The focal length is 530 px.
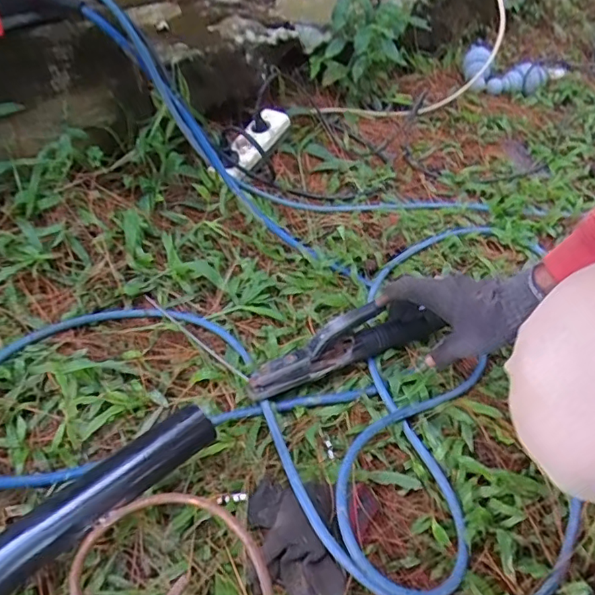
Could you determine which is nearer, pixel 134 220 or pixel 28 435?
pixel 28 435

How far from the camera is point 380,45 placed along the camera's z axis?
974 millimetres

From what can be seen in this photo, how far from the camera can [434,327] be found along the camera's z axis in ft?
2.237

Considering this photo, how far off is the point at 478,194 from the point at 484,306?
16.73 inches

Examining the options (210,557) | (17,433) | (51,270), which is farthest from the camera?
(51,270)

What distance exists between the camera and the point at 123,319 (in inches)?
27.62

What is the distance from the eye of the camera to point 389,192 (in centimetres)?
92.3

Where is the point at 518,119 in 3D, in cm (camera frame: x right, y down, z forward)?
(46.2, -37.2, 110.0)

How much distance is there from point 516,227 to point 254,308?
1.506 ft

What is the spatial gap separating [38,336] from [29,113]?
31.2 cm

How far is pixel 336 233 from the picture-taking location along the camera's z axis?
0.827m

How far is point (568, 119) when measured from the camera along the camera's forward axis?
110.5cm

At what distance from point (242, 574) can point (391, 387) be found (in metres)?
0.268

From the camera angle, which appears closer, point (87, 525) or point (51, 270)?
point (87, 525)

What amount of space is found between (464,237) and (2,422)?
2.260ft

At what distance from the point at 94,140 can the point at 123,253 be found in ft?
0.605

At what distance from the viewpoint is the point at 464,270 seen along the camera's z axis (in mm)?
788

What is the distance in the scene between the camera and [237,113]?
958 millimetres

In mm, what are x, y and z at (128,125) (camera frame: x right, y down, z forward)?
(-263, -267, 819)

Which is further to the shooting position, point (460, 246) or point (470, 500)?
point (460, 246)

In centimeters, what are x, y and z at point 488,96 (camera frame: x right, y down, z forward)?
(43.2, -45.4, 118.7)

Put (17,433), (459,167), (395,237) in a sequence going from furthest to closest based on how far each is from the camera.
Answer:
(459,167), (395,237), (17,433)

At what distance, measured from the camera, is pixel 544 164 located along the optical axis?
3.264 feet
